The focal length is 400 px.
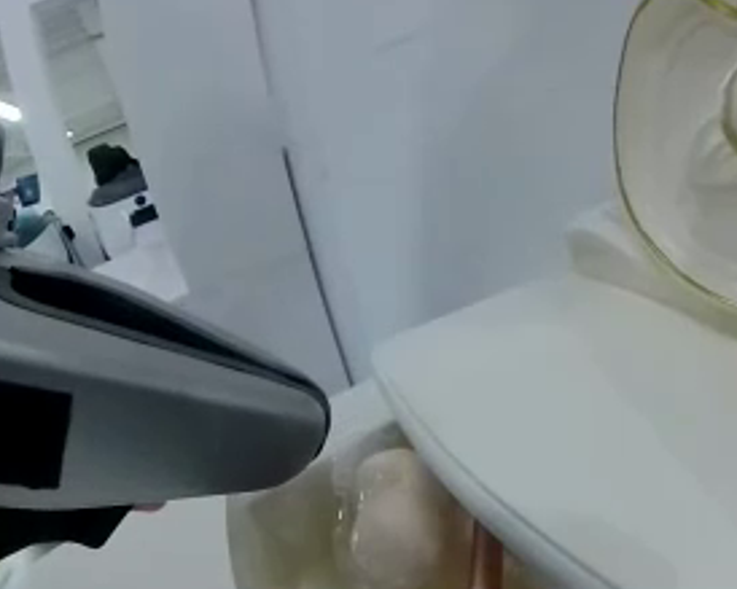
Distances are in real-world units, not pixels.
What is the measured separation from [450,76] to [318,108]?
324 millimetres

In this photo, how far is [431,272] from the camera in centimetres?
44.4

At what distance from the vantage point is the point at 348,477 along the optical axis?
6.07 inches

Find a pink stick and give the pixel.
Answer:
[485, 587]

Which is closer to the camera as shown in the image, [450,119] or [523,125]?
[523,125]

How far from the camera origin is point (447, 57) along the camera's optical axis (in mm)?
325

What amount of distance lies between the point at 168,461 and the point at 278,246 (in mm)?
797

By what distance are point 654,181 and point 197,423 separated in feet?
0.609

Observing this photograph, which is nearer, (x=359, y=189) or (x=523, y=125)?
(x=523, y=125)

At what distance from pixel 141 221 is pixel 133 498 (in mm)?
2239

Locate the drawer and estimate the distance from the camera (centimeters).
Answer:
[324, 531], 14.5 centimeters

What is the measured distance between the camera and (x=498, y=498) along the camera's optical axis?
3.67 inches

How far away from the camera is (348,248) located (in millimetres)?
679

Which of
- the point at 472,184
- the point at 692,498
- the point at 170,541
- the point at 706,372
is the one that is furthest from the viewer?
the point at 472,184

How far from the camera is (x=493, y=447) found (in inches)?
4.36

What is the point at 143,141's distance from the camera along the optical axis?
728mm

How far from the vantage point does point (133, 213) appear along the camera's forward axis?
2.001 metres

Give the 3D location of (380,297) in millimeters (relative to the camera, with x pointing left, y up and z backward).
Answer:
(-17, -3, -612)

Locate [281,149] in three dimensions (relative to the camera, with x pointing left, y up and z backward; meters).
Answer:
(0.165, 0.271, -0.801)
